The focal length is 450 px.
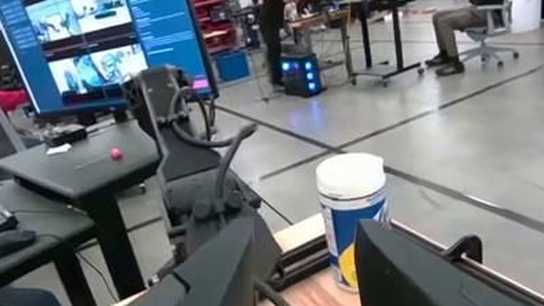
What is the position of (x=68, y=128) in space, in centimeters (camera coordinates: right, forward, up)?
(-69.5, 151.4, 8.5)

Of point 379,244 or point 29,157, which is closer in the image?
point 379,244

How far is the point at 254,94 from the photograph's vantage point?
608.4cm

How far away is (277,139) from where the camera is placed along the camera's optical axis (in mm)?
4320

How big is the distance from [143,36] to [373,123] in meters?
3.35

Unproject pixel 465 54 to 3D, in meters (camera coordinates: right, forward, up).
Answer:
(2.291, 5.355, 1.162)

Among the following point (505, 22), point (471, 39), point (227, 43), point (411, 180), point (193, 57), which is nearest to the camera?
point (193, 57)

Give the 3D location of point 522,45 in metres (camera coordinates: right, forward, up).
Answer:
(3.171, 5.732, 1.366)

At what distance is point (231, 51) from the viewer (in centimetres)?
643.4

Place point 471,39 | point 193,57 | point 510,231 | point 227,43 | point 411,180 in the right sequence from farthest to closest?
point 227,43, point 471,39, point 411,180, point 510,231, point 193,57

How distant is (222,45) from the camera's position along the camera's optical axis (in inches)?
254.79

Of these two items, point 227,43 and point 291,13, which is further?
point 227,43

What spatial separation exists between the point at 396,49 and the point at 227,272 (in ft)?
19.03

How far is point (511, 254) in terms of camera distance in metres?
2.15

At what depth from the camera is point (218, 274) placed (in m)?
0.07

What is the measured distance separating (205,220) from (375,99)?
4.76 meters

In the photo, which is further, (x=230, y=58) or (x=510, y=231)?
(x=230, y=58)

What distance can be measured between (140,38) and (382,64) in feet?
16.81

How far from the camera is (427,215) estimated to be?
2598 mm

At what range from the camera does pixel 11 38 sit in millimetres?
1328

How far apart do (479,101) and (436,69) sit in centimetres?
127.8

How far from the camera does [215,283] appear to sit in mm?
72

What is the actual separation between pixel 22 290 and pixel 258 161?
8.337ft
